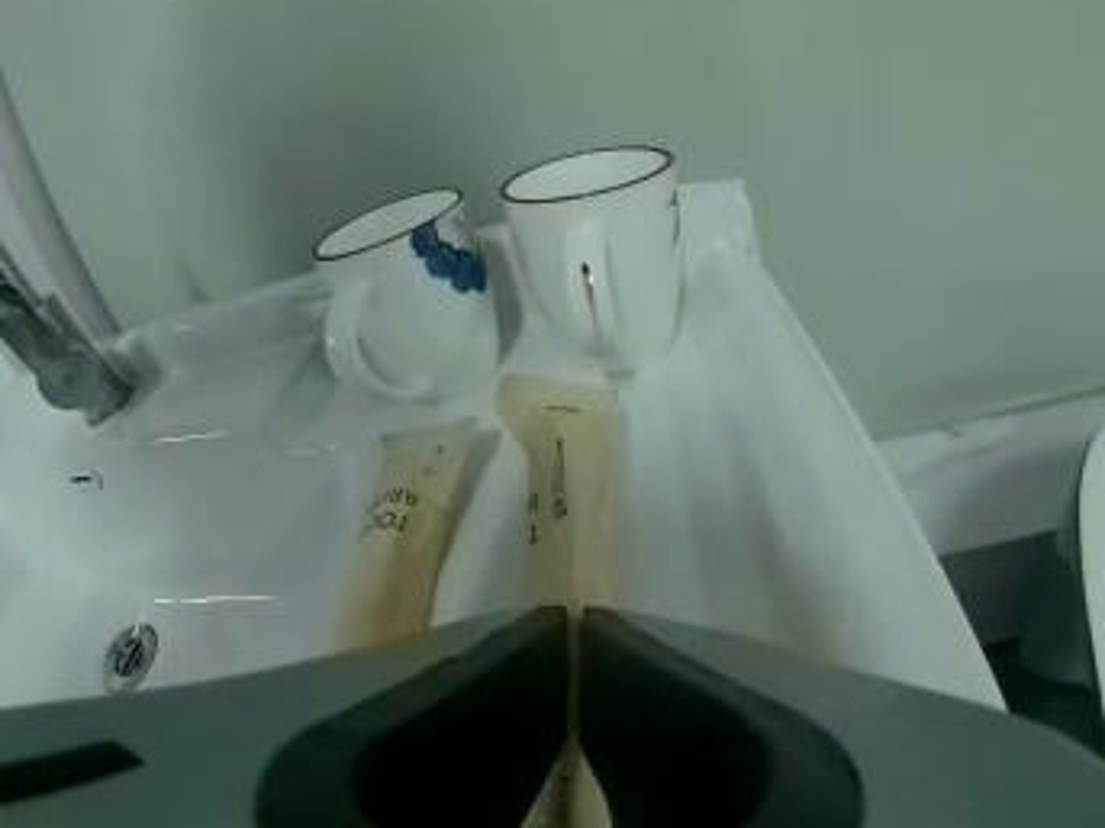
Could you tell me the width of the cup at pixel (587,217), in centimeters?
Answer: 6.9 cm
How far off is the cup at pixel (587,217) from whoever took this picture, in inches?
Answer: 7.2 in
